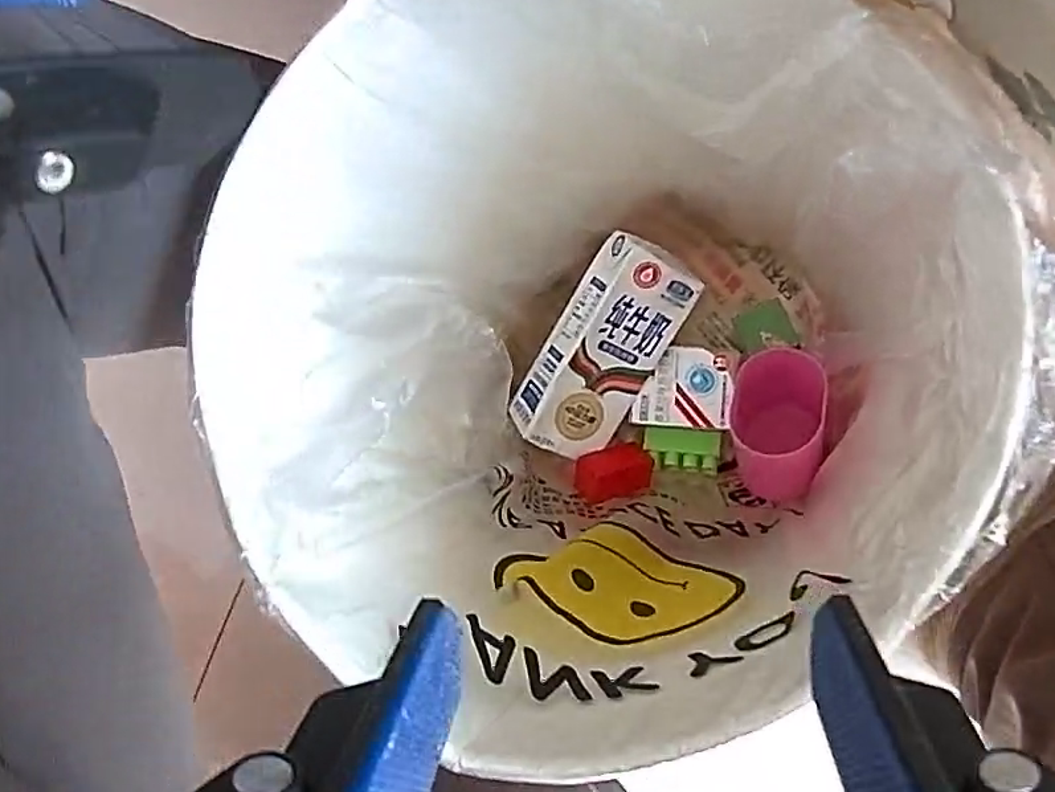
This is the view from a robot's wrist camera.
Q: How wide does the pink cup at (776, 407) measure?
A: 5.1 centimetres, roughly.
Q: Can you tell how far the red block at (614, 472) is from the camera?
A: Its depth is about 43.2 centimetres.
Q: i need the depth for the pink cup at (776, 407)
A: I'd say 42.9 centimetres.
Q: How long is the pink cup at (776, 407) from one end to the other?
A: Estimated 8.0 centimetres.
